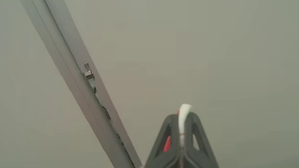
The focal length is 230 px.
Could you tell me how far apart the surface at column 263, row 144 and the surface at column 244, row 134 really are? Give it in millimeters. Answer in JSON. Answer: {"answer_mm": 55}
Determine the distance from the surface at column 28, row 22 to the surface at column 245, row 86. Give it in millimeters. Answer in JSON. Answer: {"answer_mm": 414}
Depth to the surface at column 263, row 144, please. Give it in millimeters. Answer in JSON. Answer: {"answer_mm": 495}
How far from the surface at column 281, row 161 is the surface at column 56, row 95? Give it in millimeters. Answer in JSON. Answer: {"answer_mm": 515}
